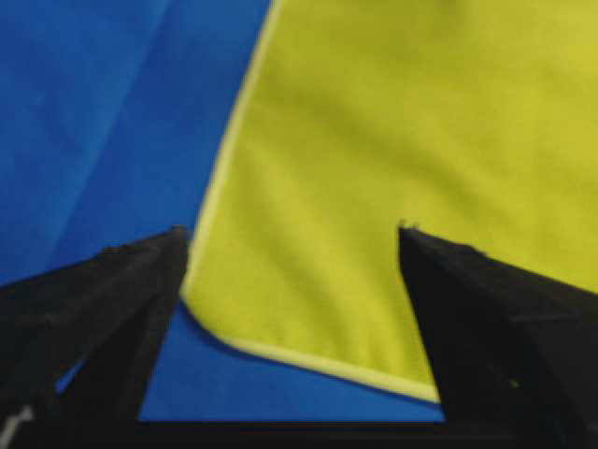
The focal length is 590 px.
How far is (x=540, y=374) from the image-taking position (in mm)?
88

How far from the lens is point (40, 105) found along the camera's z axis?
282mm

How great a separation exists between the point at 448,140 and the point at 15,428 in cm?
22.6

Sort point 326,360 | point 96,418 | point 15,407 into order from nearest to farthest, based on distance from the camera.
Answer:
point 15,407 < point 96,418 < point 326,360

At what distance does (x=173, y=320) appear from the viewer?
0.808 ft

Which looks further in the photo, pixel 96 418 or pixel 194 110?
pixel 194 110

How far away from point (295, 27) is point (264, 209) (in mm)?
101

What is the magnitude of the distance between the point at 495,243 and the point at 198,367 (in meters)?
0.14

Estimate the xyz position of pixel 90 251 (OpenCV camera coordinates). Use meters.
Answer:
(-0.084, 0.013, 0.252)

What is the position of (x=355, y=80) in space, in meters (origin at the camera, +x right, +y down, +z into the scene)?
(0.032, -0.067, 0.287)

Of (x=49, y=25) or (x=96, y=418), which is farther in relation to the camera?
(x=49, y=25)

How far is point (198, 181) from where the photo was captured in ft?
0.89

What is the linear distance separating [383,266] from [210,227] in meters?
0.08

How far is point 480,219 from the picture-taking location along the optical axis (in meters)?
0.26

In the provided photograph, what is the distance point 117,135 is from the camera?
281mm

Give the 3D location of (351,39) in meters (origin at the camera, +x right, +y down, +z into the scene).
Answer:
(0.032, -0.091, 0.298)

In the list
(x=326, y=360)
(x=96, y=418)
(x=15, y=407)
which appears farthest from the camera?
(x=326, y=360)

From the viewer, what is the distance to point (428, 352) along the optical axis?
13.8cm

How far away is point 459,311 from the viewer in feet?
0.39

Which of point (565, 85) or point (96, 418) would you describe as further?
point (565, 85)

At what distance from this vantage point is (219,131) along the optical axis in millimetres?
281

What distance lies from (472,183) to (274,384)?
0.395 feet

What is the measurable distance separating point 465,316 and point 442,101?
0.18 m
